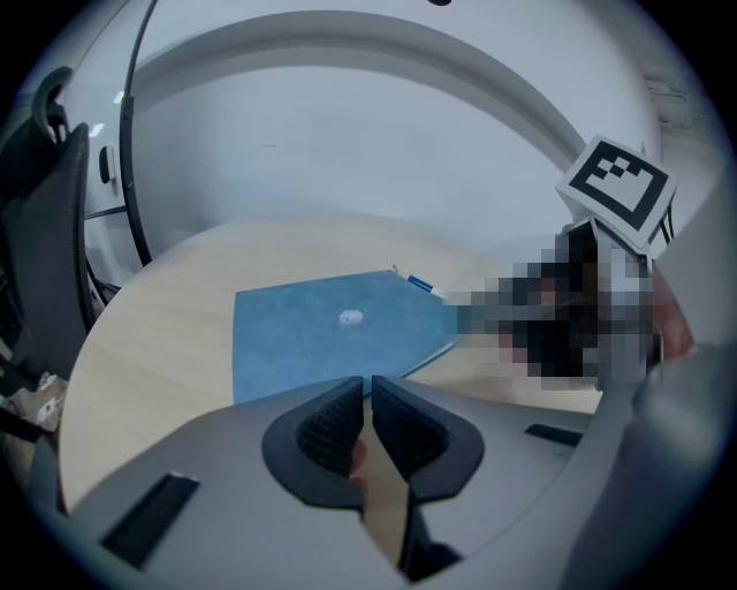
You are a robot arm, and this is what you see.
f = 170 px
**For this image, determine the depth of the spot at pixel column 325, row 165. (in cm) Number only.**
61.3

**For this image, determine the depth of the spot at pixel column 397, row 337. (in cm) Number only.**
15.4

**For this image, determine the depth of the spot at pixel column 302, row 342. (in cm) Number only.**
13.7

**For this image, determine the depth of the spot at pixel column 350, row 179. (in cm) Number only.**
65.4

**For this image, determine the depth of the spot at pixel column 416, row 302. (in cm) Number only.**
20.2

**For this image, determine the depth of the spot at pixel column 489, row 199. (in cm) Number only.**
71.3

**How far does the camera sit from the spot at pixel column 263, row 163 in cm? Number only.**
57.4

